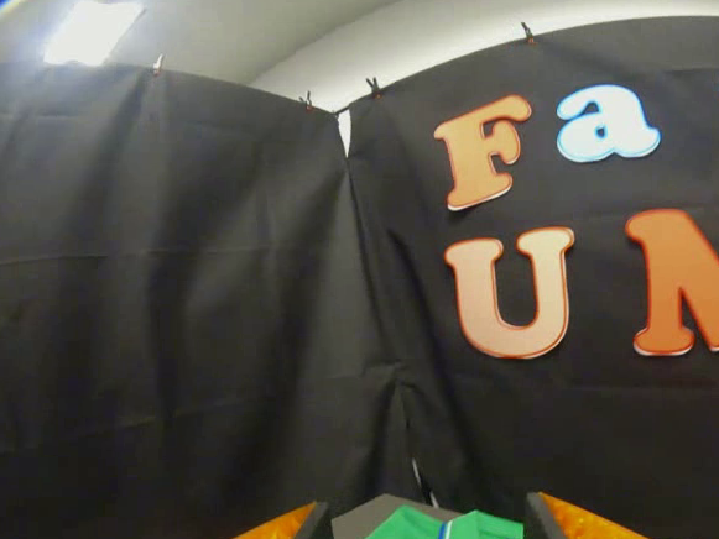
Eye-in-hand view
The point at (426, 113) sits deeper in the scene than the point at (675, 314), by 507 millimeters.
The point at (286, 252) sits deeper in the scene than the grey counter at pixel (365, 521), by 525 millimeters.
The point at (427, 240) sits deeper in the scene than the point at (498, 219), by 147 millimeters.
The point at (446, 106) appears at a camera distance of 1048 millimeters.
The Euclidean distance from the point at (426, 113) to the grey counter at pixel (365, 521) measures 1153 millimeters.
